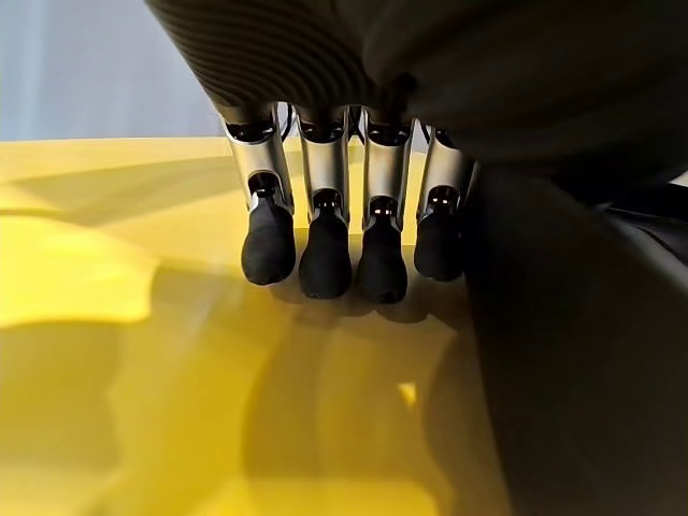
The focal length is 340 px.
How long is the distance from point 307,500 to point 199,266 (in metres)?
0.089

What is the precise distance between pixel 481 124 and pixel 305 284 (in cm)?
6.6

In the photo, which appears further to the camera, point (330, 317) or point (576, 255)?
point (330, 317)

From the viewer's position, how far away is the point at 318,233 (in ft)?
0.358

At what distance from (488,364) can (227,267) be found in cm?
9.5

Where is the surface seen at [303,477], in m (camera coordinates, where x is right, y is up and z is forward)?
(-0.010, -0.044, 0.073)

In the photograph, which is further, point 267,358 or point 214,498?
point 267,358

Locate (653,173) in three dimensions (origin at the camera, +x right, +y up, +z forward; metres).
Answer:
(0.054, 0.019, 0.061)

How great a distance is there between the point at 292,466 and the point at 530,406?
0.053m

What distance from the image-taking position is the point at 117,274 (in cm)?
11.8

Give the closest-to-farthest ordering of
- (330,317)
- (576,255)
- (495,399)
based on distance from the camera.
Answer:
(576,255) → (495,399) → (330,317)

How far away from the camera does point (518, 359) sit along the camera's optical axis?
0.077m

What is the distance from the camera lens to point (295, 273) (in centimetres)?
12.3

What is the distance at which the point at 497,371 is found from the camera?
0.084 metres

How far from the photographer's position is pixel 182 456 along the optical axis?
0.242 ft

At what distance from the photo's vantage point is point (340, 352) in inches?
3.95

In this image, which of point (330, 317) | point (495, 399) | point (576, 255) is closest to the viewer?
point (576, 255)

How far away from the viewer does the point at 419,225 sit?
114mm

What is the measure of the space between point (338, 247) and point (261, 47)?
2.21 inches

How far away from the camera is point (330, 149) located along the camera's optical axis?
0.339 feet

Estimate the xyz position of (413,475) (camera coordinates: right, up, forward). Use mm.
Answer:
(14, -45, 76)
